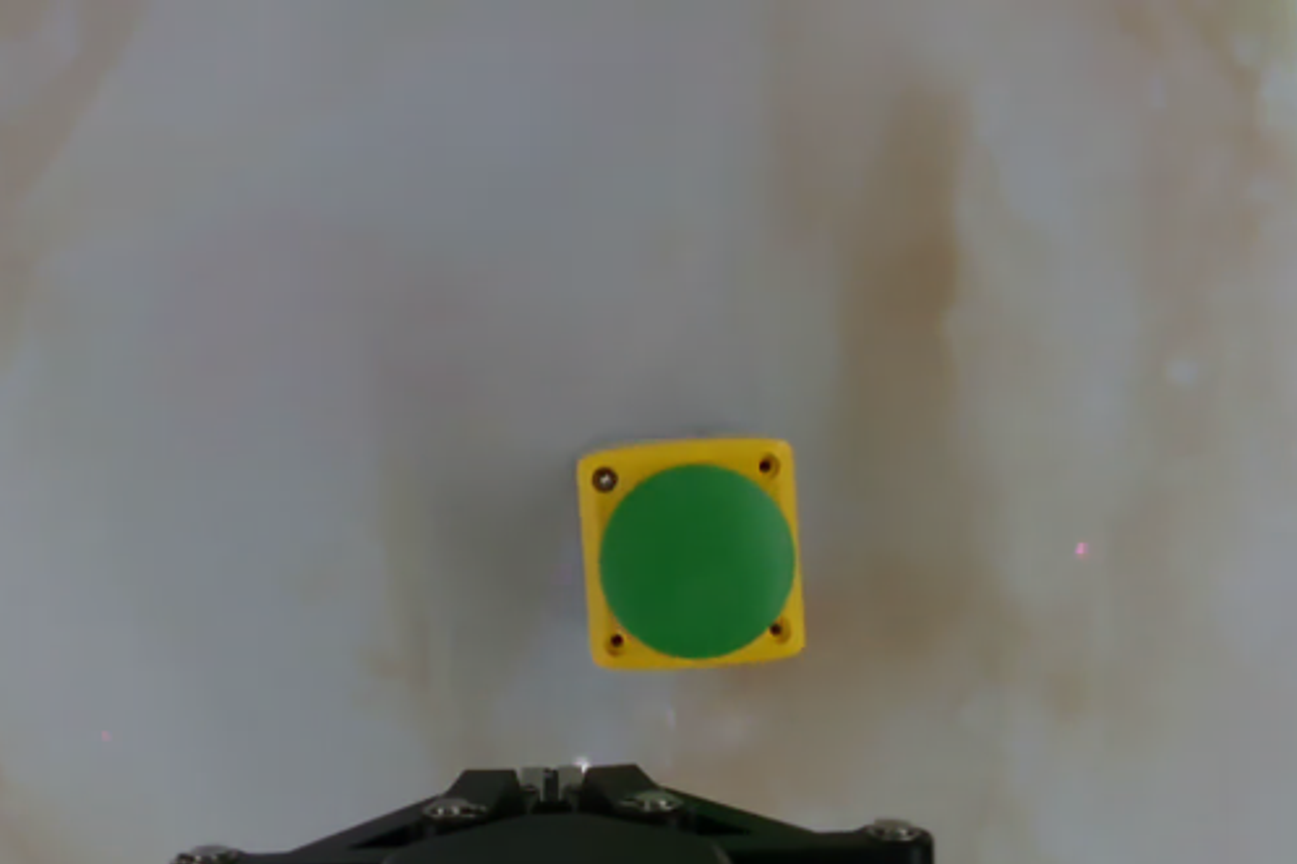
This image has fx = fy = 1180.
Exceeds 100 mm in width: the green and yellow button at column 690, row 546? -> No
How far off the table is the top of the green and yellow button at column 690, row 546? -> 78 mm
